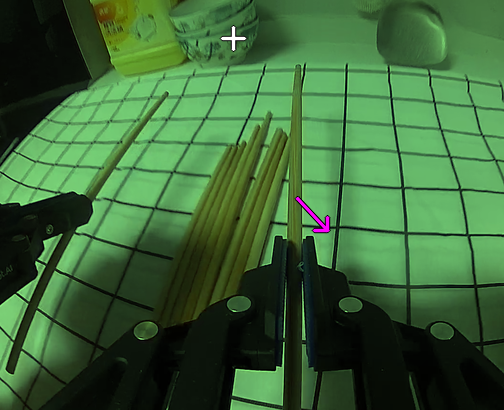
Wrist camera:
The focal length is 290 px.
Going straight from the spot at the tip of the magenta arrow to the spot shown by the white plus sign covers 27.0 cm.
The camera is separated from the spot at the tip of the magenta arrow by 18.8 cm.
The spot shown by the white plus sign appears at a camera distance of 32.2 cm.
